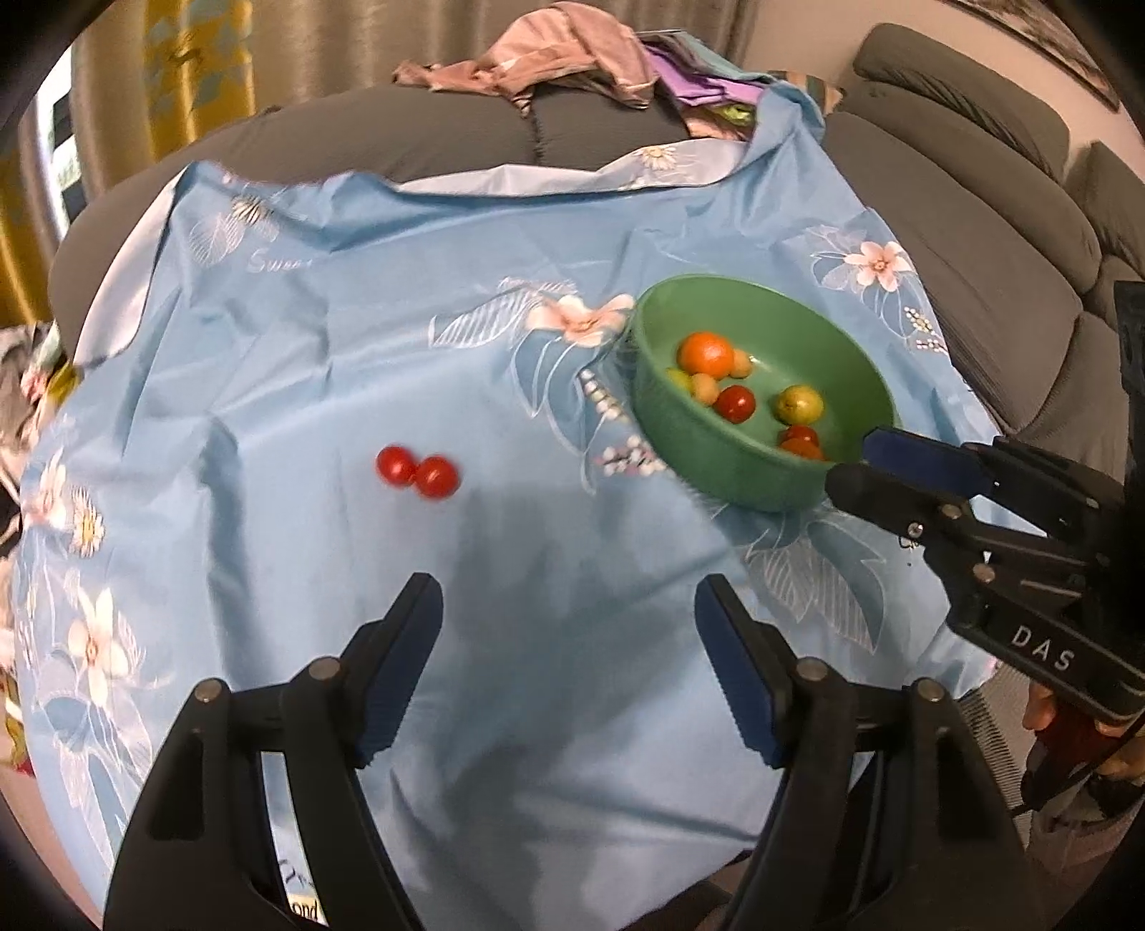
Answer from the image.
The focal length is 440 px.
Input: So how far is the pale blue floral sheet at (566, 774) from the dark red tomato at (439, 480) in inches?
Output: 7.1
Input: Test: the dark red tomato at (439, 480) width greater than 2.1 in? Return a boolean.
Output: false
Input: nearer the camera? the pale blue floral sheet or the green bowl
Output: pale blue floral sheet
Input: Camera-to-dark red tomato at (439, 480) range in inches?
Output: 10.1
